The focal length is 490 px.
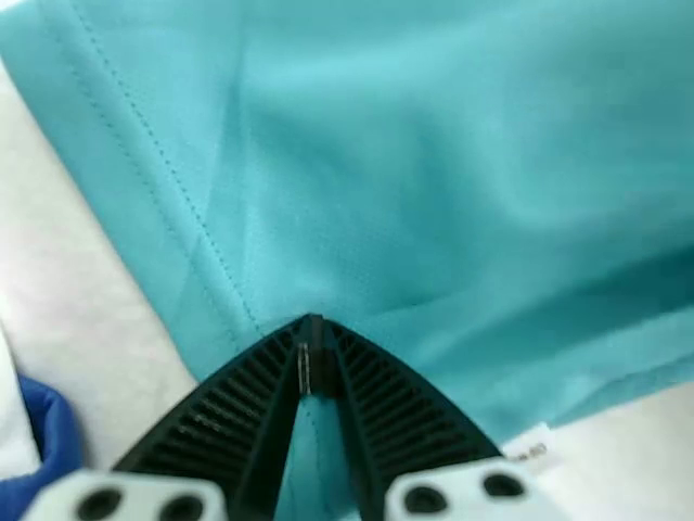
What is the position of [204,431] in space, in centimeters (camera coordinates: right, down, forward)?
(-2.5, 2.9, 8.5)

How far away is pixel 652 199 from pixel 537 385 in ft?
0.169

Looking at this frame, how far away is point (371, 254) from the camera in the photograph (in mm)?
121

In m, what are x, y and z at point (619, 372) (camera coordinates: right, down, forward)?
(0.065, 0.026, 0.116)

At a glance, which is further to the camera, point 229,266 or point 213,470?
point 229,266

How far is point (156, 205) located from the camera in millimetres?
123

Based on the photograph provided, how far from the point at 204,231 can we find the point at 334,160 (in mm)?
37

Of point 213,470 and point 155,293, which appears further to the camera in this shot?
point 155,293

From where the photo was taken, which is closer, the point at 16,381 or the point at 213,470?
the point at 213,470

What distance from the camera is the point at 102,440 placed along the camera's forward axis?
0.437 feet

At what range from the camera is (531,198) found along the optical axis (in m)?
0.117

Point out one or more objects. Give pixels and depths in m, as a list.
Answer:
- small white label [530,445]: 0.121 m
- straight double-stitched hem [164,185]: 0.122 m

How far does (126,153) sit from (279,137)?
3.9cm

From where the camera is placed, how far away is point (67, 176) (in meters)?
0.123

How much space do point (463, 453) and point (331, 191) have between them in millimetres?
67

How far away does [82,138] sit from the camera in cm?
12.3

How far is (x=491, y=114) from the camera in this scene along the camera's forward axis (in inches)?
4.63

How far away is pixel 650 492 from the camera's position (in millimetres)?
119
